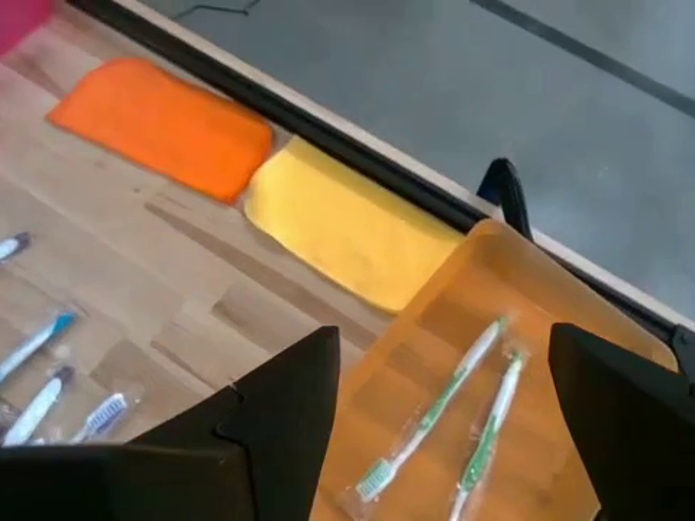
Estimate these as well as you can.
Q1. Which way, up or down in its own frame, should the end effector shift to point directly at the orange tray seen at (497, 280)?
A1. down

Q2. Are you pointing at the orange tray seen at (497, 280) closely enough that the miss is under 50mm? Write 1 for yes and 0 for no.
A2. 0

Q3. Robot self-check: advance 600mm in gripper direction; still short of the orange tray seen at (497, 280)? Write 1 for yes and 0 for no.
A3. 0

